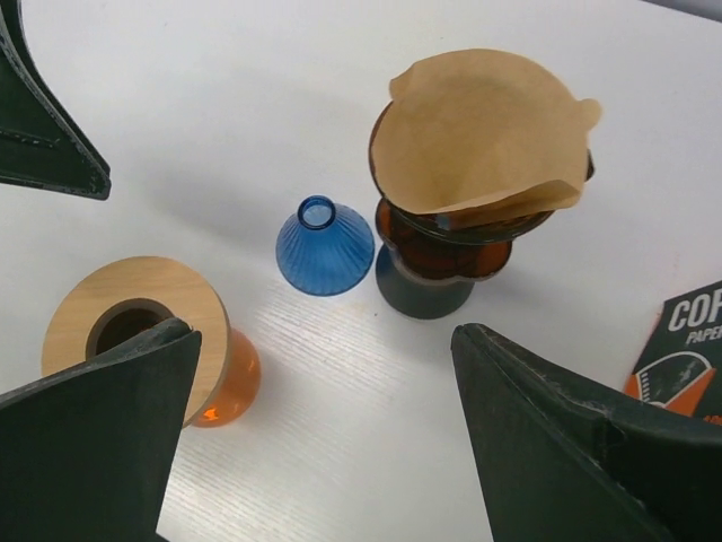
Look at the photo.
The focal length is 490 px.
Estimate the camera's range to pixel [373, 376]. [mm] ~428mm
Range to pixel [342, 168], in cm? ~49.5cm
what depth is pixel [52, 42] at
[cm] ~56.3cm
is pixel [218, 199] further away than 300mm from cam yes
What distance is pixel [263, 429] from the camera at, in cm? ~41.5cm
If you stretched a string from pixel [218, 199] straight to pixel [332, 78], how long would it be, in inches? ~7.3in
